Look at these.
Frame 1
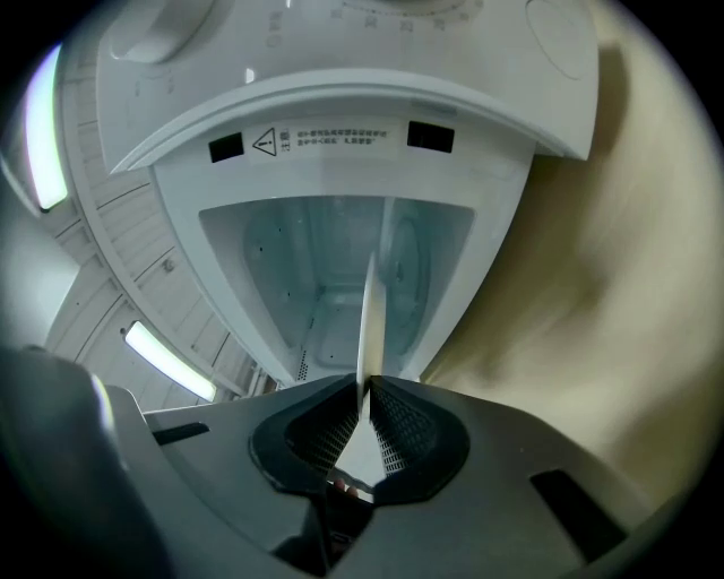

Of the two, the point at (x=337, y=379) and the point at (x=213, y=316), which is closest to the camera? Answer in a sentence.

Measured from the camera, the closer of the point at (x=337, y=379) and the point at (x=213, y=316) is the point at (x=337, y=379).

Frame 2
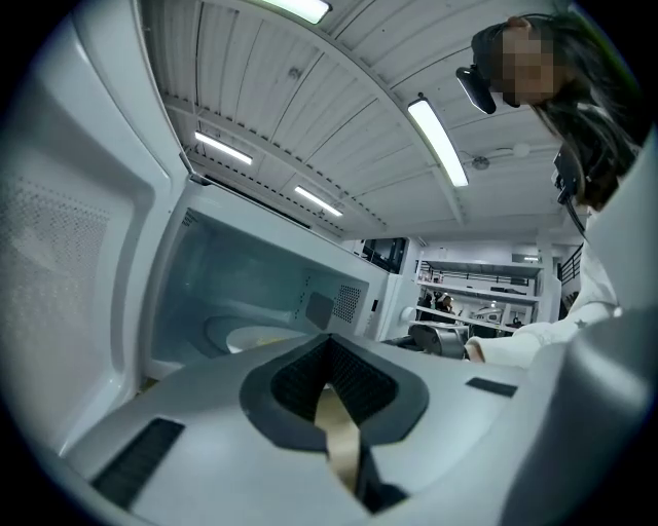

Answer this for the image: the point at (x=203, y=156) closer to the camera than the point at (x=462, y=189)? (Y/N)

N

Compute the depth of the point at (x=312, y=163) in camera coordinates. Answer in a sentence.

The point at (x=312, y=163) is at a depth of 2505 millimetres.

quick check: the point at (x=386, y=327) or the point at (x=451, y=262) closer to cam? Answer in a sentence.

Comparing how far the point at (x=386, y=327) and the point at (x=451, y=262) are from the camera, the nearer is the point at (x=386, y=327).

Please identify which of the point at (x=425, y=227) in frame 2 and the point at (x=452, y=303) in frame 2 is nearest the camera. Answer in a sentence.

Of the point at (x=425, y=227) in frame 2 and the point at (x=452, y=303) in frame 2, the shallower in depth is the point at (x=452, y=303) in frame 2.

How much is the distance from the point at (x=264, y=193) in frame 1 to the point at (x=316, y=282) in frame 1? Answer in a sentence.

A string stretched from the point at (x=264, y=193) in frame 1 to the point at (x=316, y=282) in frame 1 would measure 363 millimetres.

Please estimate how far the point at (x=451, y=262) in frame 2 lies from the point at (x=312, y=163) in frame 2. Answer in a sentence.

The straight-line distance between the point at (x=451, y=262) in frame 2 and the point at (x=312, y=163) in frame 2 is 2944 millimetres.

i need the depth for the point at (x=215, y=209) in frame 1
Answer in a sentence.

Seen from the camera, the point at (x=215, y=209) in frame 1 lies at a depth of 94 millimetres.

